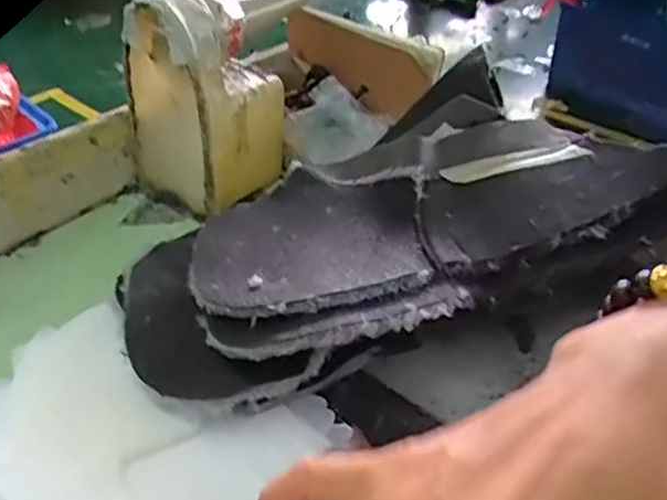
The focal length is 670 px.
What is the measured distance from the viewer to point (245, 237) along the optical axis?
49.8cm

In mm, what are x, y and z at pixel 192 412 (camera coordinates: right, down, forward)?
(-91, 105, 434)

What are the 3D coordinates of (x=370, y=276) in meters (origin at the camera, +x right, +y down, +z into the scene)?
(0.024, 0.017, 0.439)

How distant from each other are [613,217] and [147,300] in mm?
349

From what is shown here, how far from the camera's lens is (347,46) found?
69.1 cm

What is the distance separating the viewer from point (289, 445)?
430 mm

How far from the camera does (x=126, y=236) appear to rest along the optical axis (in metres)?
0.64

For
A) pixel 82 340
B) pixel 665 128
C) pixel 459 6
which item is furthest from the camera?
pixel 459 6

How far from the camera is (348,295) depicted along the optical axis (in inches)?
16.57

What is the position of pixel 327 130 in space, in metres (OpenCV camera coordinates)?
(-0.006, -0.117, 0.661)

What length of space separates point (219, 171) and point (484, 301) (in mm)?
286

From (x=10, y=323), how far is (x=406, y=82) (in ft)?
1.38

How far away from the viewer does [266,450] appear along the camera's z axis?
426mm

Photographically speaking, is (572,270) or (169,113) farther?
(169,113)

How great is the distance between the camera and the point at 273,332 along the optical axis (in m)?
0.40

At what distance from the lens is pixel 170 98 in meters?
0.62

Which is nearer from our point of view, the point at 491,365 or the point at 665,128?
the point at 491,365

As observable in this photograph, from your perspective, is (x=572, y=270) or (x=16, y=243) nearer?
(x=572, y=270)

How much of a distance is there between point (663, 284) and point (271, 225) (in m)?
0.35

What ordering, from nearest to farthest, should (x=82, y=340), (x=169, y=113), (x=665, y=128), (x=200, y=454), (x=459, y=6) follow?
(x=200, y=454) < (x=82, y=340) < (x=169, y=113) < (x=665, y=128) < (x=459, y=6)

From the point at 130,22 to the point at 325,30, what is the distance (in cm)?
20.9

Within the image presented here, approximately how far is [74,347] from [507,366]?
31.8 cm

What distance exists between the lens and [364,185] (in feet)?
1.77
